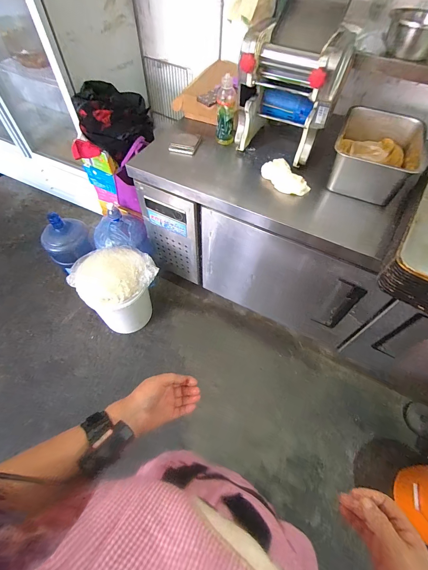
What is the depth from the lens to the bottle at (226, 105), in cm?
102.9
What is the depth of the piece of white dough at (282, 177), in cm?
95.1
